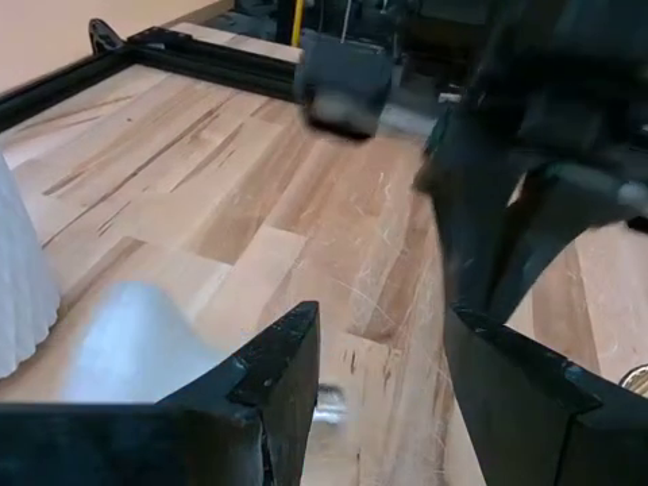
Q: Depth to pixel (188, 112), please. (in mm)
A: ~475 mm
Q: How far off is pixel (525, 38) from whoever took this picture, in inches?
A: ~4.9 in
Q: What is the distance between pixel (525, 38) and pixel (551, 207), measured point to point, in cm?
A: ~5.7 cm
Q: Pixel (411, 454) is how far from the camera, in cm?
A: ~22.9 cm
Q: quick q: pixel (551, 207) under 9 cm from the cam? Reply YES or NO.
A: NO
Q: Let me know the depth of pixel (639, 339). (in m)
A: ~0.307 m
